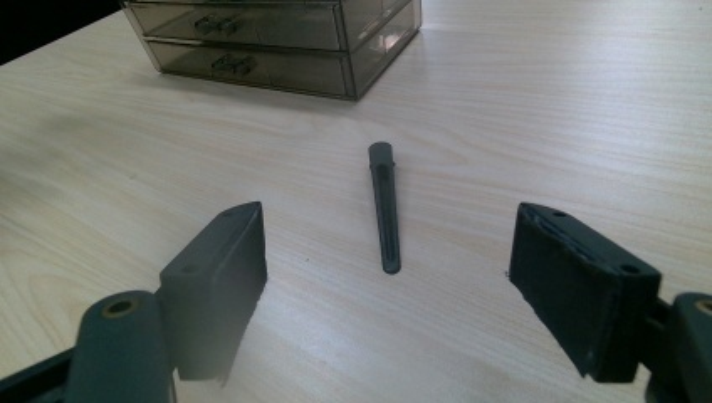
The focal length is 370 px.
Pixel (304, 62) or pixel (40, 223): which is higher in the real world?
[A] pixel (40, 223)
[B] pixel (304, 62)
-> B
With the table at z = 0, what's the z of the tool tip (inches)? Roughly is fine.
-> 2 inches
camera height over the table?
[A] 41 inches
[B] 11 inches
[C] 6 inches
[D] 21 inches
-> C
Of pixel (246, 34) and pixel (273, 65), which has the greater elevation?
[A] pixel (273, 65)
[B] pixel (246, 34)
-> B
